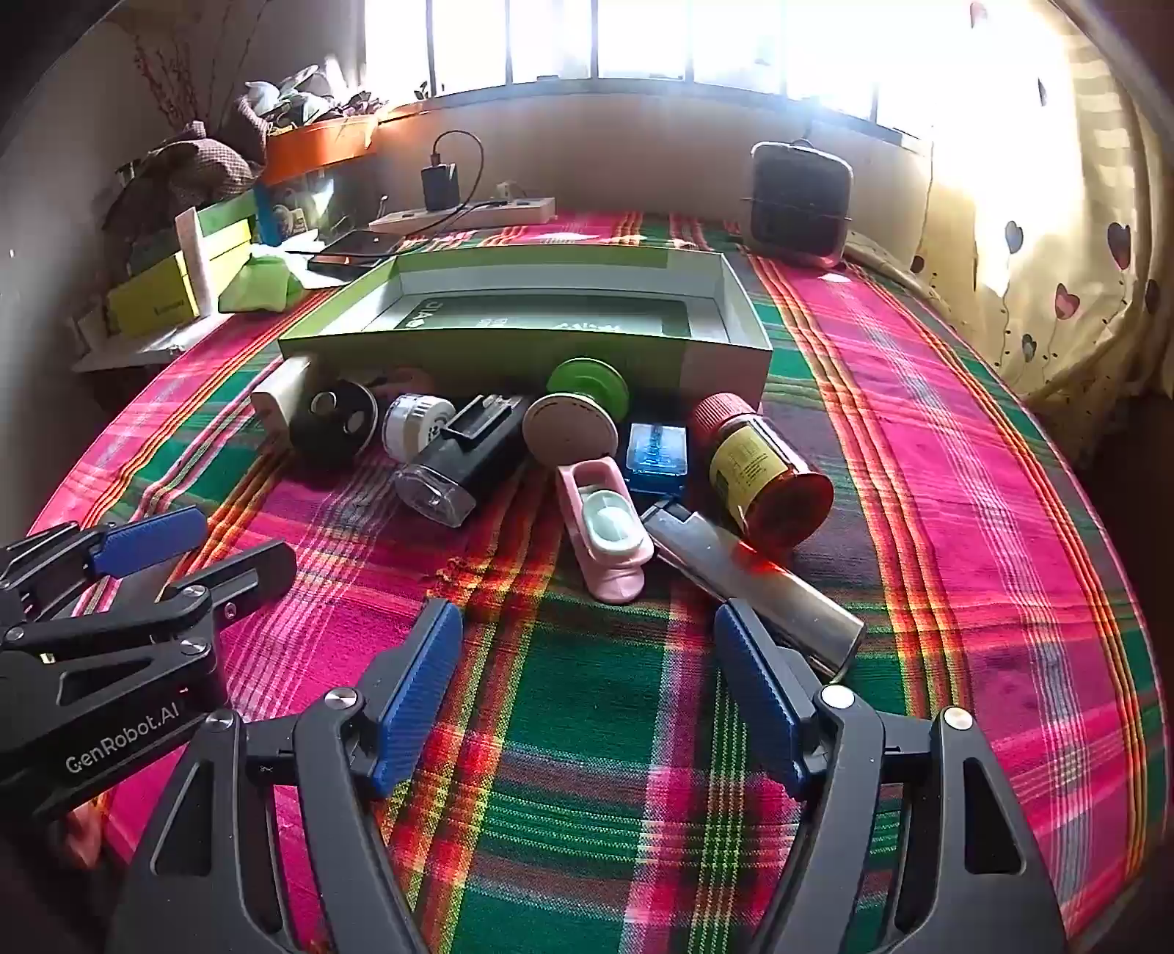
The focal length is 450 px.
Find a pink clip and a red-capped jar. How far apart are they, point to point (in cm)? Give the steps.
Pink clip: at (613, 544), depth ≈ 11.7 cm
Red-capped jar: at (768, 488), depth ≈ 12.2 cm
Gap across the image ≈ 4.7 cm
Depth gap = 12.2 - 11.7 = 0.5 cm
Total distance = √(gap across the image² + depth gap²) = √(4.7² + 0.5²) = 4.7 cm
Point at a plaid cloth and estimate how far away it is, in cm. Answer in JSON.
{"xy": [588, 800], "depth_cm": 8.9}
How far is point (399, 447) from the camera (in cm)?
15.7
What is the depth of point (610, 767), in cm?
9.5
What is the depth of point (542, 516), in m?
0.15
